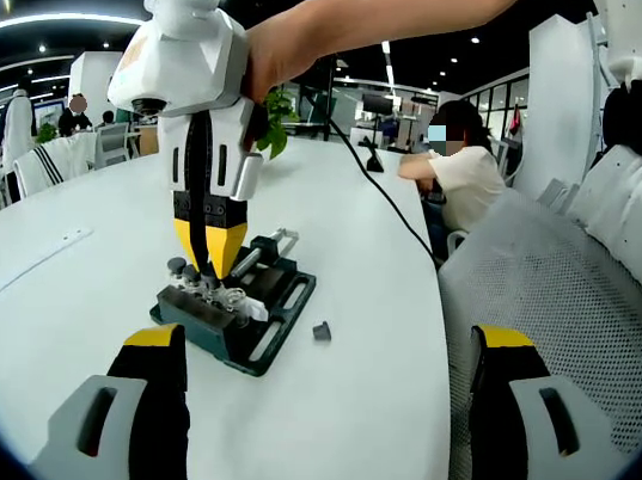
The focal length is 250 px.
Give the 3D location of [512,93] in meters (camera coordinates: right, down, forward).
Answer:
(3.263, -2.411, 2.812)

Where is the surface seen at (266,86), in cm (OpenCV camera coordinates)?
(-3.7, -10.2, 14.4)

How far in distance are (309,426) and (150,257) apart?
1.001 ft

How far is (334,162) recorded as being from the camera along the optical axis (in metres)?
1.044

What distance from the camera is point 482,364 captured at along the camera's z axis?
7.0cm

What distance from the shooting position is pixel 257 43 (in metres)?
0.127

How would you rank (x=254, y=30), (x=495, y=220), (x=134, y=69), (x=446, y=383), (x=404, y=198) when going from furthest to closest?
(x=404, y=198) → (x=495, y=220) → (x=446, y=383) → (x=254, y=30) → (x=134, y=69)

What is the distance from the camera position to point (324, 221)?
1.569 feet

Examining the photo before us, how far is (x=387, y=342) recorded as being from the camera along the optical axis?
0.760 feet

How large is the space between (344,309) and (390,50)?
216.98 inches

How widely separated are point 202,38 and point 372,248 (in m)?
0.363

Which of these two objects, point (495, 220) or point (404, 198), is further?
point (404, 198)

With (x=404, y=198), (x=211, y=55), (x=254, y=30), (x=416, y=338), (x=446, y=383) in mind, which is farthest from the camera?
(x=404, y=198)

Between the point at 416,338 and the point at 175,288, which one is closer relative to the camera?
the point at 175,288

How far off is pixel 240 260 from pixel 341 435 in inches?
8.45

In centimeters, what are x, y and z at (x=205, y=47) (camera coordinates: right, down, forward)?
(-6.3, -10.2, 9.5)

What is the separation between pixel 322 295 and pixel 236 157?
191 mm

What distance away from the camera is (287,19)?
0.123 metres

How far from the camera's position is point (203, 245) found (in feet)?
0.612

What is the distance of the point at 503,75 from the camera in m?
2.872

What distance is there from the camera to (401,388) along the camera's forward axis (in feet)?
0.599

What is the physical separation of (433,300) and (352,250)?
0.151m

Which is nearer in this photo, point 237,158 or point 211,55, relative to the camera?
point 211,55
